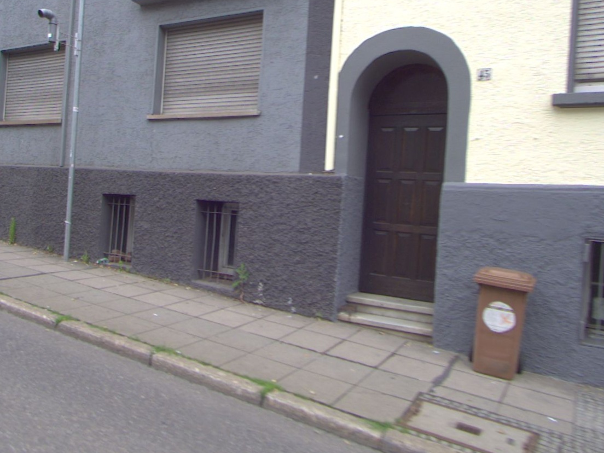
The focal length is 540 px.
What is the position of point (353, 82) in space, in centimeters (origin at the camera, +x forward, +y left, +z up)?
(619, -58, 158)

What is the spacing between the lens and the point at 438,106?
6.29 metres

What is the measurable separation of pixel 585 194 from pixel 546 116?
31.9 inches

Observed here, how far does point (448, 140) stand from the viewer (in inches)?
238

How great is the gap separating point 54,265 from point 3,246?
1652 mm

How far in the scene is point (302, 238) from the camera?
6.35 meters

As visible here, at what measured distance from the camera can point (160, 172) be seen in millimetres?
7503

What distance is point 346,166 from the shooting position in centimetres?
624

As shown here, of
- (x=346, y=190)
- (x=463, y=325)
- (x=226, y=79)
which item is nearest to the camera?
(x=463, y=325)

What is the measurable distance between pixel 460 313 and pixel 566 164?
1.69 m

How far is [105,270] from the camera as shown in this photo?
25.3 feet

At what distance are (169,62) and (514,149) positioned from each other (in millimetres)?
4783

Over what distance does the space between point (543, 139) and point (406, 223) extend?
1.76 m

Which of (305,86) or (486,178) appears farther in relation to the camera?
(305,86)

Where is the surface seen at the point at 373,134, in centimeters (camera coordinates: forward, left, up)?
(667, -87, 108)

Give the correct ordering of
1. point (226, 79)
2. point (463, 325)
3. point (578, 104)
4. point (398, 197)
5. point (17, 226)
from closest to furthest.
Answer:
point (578, 104)
point (463, 325)
point (398, 197)
point (226, 79)
point (17, 226)

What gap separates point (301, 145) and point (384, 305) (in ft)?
6.68

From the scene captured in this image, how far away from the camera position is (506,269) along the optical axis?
542 cm

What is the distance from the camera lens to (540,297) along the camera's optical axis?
17.4ft

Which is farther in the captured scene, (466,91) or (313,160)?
(313,160)

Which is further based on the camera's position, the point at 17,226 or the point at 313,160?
the point at 17,226

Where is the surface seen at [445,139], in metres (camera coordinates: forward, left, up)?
(6.29, -1.63, 0.96)

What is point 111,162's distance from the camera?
26.0 ft
